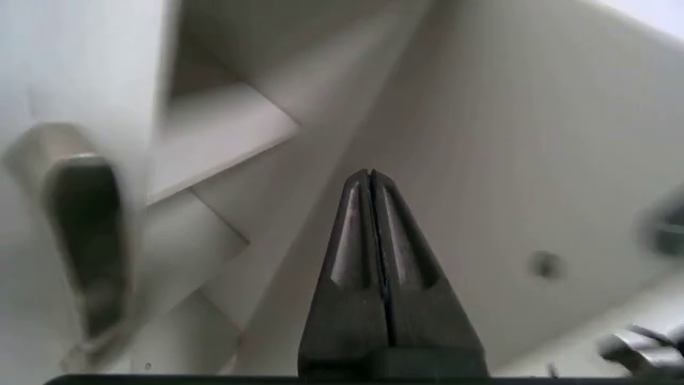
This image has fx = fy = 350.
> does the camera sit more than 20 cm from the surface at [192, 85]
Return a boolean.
True
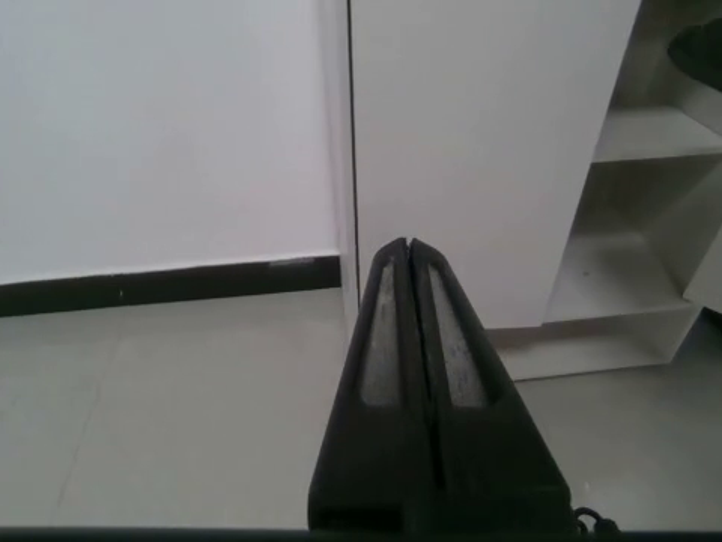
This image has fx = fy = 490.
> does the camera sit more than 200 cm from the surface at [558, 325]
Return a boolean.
False
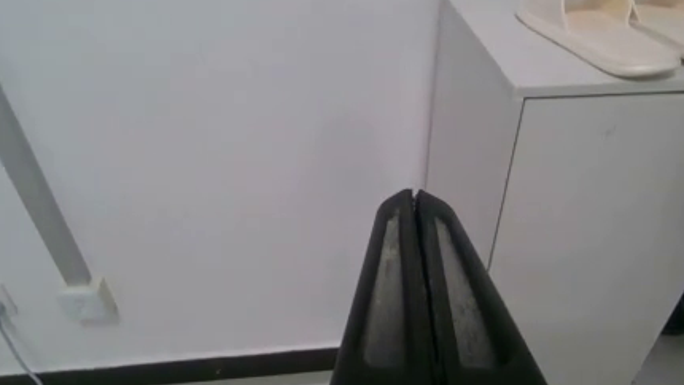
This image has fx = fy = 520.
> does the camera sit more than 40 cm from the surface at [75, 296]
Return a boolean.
True
